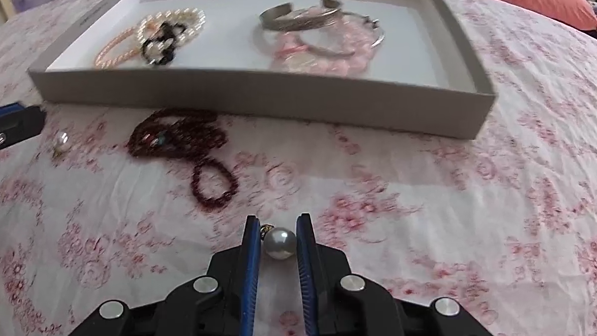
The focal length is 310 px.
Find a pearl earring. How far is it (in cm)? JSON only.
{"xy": [279, 236], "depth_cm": 11.9}
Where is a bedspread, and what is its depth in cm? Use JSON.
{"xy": [505, 223], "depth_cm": 12.3}
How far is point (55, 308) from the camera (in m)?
0.105
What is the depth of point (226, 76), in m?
0.155
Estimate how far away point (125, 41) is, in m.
0.252
